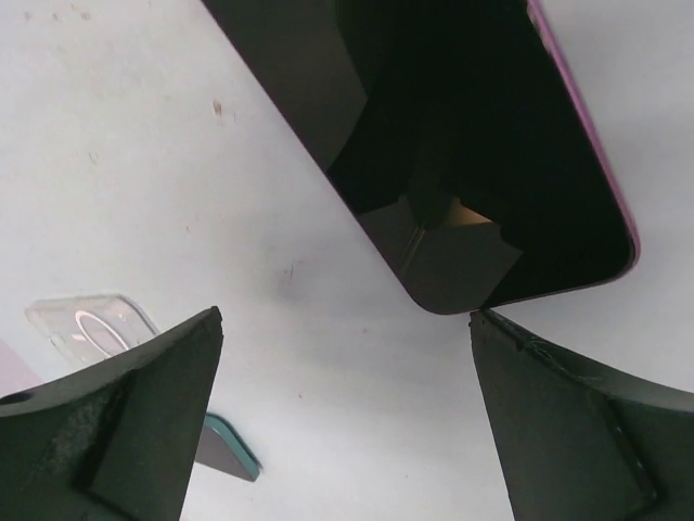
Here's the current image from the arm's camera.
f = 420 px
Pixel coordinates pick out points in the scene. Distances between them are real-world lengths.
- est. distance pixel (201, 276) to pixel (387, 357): 10.2 cm
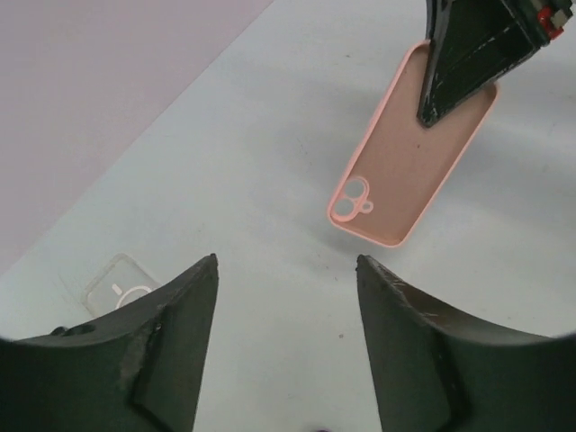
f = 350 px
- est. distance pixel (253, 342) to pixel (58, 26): 44.7 cm
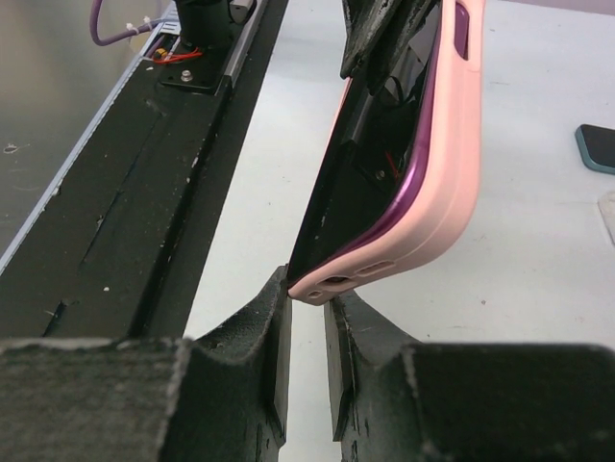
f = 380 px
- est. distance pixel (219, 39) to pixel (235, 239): 29.5 cm
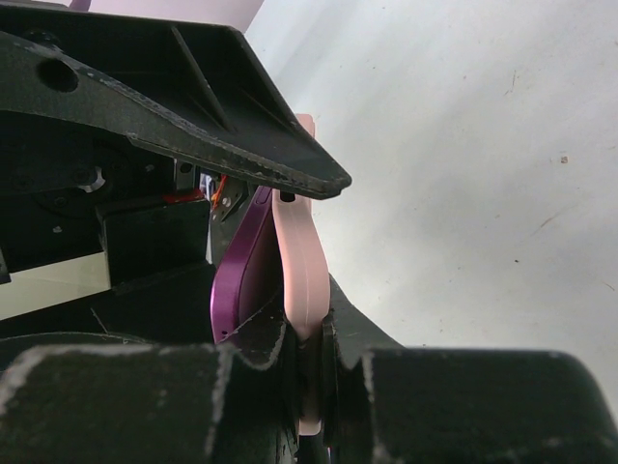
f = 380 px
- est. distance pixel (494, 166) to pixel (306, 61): 32.0 cm
